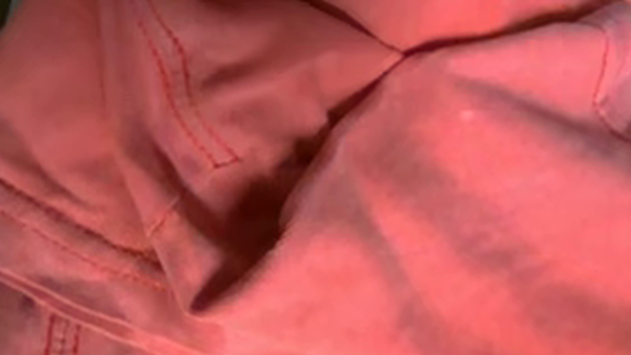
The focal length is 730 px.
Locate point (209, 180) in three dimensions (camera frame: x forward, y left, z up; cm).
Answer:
(17.9, 2.6, -0.1)

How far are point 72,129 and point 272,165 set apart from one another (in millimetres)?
49

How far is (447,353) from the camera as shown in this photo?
19.7 cm

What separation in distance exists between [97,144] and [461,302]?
10.3 cm

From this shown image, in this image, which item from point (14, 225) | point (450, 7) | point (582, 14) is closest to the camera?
point (14, 225)

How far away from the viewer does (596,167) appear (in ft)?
0.69

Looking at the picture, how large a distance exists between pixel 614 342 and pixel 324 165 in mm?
104

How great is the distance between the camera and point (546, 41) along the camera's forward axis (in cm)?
20.2

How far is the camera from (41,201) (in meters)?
0.16

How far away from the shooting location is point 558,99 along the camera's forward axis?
209 mm

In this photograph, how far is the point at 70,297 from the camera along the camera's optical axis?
16.5 cm

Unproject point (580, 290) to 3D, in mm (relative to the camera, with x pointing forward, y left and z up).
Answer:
(211, -74, -32)

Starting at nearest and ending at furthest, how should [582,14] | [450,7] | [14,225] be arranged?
[14,225]
[450,7]
[582,14]

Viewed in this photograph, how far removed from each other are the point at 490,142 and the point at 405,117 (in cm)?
2.5

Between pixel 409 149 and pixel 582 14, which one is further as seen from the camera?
pixel 582 14

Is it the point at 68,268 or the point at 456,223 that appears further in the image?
the point at 456,223

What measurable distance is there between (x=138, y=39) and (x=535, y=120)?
0.11 meters

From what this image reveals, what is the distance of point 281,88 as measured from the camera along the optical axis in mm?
175

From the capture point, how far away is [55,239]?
0.16 meters

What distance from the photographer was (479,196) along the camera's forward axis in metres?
0.20

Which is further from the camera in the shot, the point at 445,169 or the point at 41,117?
the point at 445,169

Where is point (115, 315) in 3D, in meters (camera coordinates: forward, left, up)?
(0.169, 0.048, -0.033)
